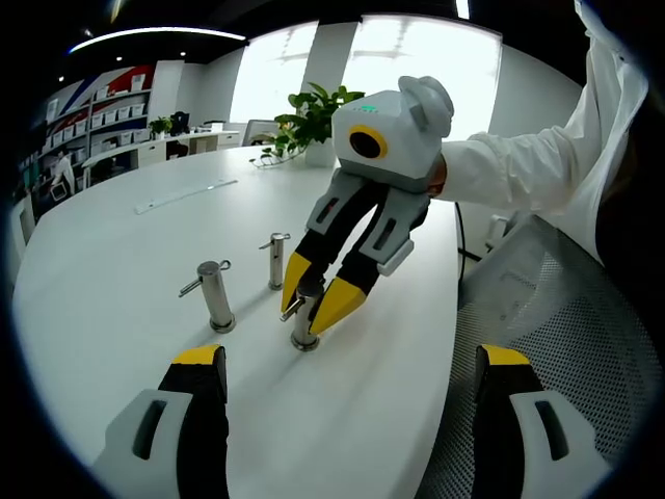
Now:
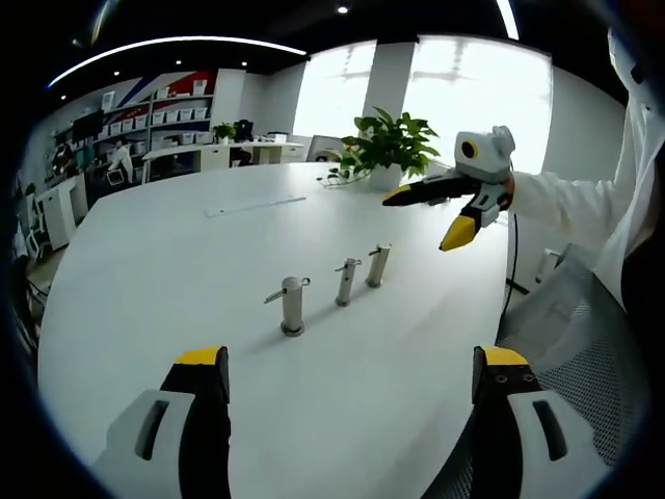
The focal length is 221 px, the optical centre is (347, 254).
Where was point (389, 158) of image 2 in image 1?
[324, 133]
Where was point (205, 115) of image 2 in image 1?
[142, 112]
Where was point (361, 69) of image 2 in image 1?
[300, 50]
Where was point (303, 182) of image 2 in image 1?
[236, 165]
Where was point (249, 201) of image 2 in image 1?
[179, 191]
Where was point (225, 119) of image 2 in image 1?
[162, 113]
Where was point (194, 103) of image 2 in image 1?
[132, 100]
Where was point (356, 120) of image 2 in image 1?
[290, 97]
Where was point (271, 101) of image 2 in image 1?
[209, 90]
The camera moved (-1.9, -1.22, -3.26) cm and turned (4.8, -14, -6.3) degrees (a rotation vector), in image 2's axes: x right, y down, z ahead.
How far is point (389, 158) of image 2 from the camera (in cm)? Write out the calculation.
Same point in image 1: (324, 133)
Lens distortion: too large to triangulate
Depth ≈ 79.8 cm
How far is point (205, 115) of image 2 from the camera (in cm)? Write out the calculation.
Same point in image 1: (142, 112)
Lens distortion: too large to triangulate
Depth ≈ 342.4 cm
